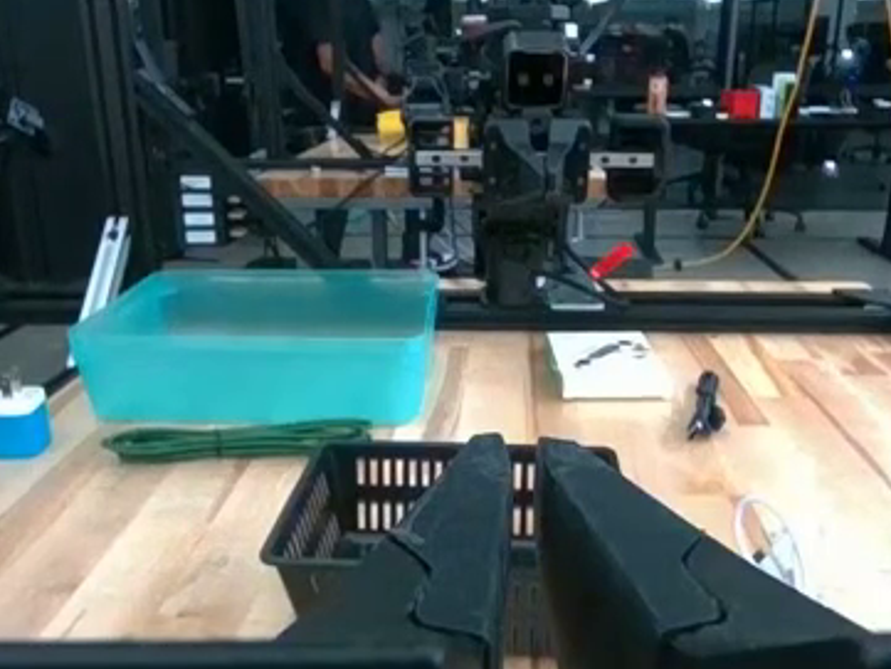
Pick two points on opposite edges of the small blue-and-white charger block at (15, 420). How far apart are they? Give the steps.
True size ≈ 4.4 cm
Edge pixels: (13, 391), (19, 458)
Size in pixels = sqrt((19 - 13)^2 + (458 - 391)^2) = 67 px
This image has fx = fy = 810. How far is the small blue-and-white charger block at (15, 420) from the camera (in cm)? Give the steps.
Depth = focal length * true size / size in pixels = 810 * 4.4 / 67 = 53.2 cm
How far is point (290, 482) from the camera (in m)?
0.492
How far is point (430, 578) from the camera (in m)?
0.067
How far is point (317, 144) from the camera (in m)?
2.169
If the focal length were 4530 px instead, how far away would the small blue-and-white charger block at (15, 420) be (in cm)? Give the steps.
Depth = focal length * true size / size in pixels = 4530 * 4.4 / 67 = 297.5 cm
